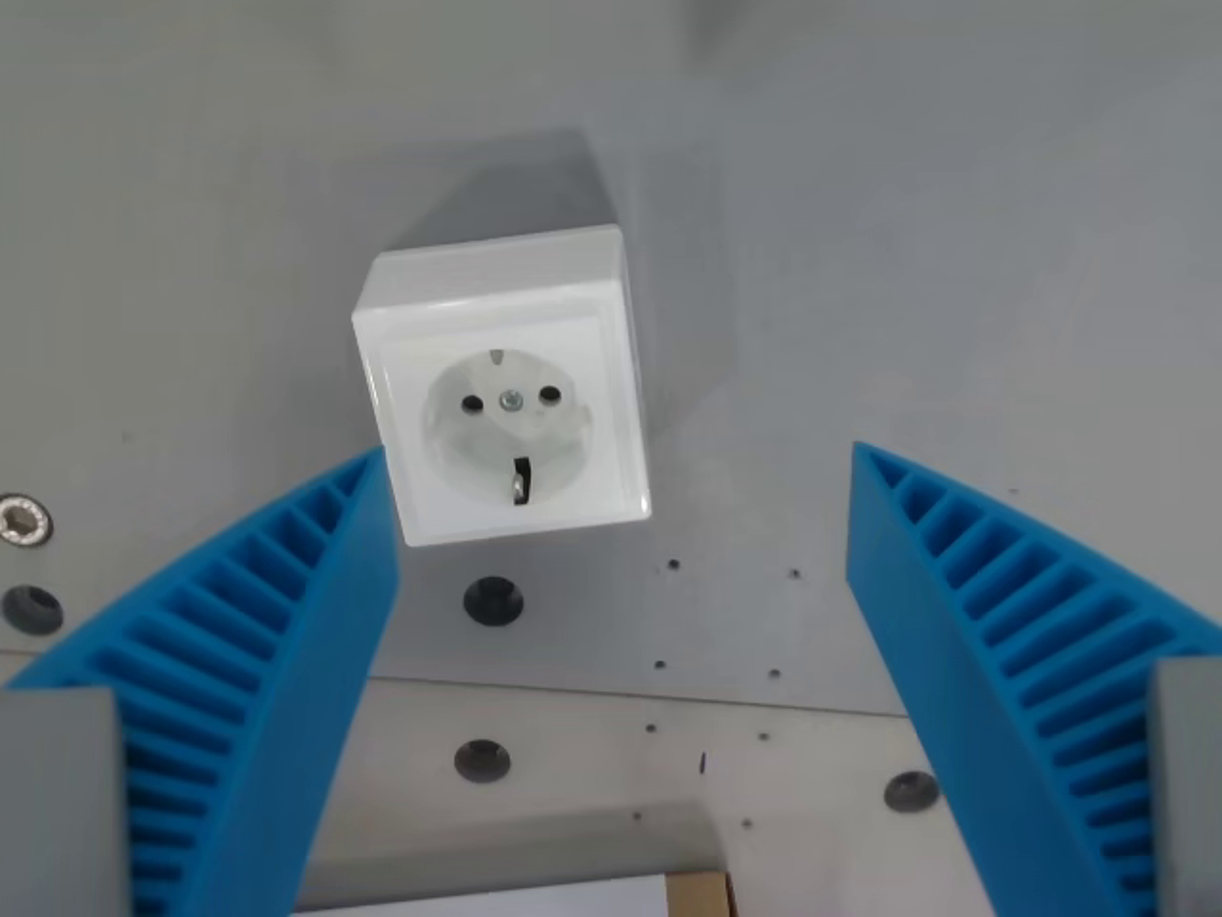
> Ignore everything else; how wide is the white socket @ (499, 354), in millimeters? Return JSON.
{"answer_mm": 61}
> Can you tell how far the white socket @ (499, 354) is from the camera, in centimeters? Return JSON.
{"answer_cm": 26.4}
